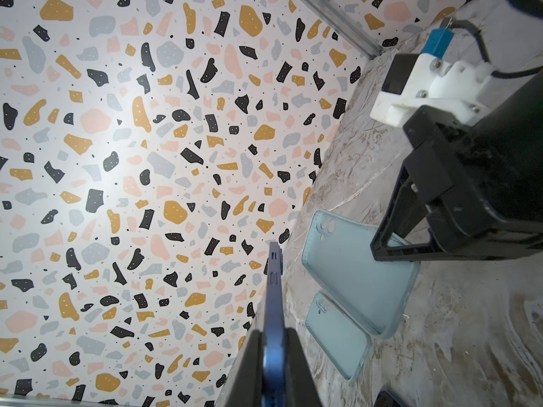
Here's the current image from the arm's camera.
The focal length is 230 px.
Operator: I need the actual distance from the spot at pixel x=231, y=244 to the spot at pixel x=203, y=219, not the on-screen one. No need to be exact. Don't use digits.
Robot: Eleven centimetres.
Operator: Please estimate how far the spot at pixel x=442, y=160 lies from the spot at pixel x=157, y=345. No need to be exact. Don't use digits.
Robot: Eighty-one centimetres.
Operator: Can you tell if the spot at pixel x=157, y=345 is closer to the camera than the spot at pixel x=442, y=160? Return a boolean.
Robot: False
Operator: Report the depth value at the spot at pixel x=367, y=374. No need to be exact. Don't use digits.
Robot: Thirty-two centimetres.
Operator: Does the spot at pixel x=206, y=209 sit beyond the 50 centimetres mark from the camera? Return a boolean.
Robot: True
